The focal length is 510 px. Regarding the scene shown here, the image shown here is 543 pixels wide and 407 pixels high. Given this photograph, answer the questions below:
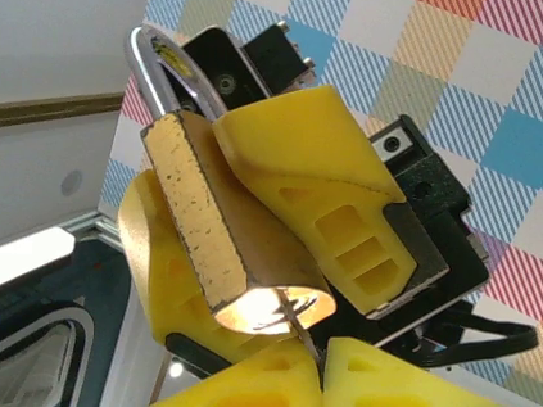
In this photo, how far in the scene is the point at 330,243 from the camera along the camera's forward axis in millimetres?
110

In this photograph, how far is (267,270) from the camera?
3.52 inches

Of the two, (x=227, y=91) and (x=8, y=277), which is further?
(x=8, y=277)

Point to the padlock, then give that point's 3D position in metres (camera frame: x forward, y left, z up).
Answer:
(198, 211), at (0.090, 0.013, -0.001)

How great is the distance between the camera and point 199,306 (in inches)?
4.50

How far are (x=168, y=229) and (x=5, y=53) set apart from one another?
1.253 m

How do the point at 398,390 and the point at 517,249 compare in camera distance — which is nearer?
the point at 398,390

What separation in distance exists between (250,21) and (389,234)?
2.373ft

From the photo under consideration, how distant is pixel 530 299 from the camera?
70.6cm

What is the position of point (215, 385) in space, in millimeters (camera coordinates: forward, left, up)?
(75, 8, -26)

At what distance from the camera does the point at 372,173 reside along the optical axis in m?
0.104

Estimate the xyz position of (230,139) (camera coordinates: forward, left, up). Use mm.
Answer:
(97, 8, 12)

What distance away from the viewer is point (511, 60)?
63.5 centimetres

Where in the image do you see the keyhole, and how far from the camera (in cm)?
[283,307], 9.6 cm

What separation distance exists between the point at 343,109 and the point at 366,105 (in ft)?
2.107

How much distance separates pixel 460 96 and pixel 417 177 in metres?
0.570

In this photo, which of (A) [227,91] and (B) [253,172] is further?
(A) [227,91]

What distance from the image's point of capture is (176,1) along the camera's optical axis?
81.6 centimetres

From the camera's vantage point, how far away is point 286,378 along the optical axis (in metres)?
0.076
